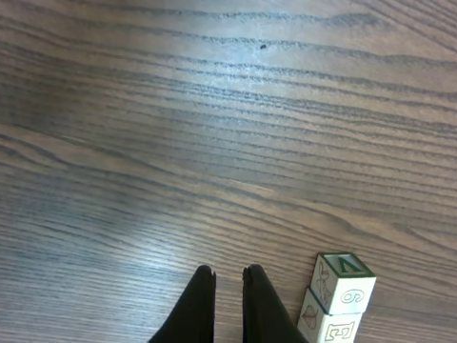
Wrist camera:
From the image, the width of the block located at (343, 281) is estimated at 0.04 m.
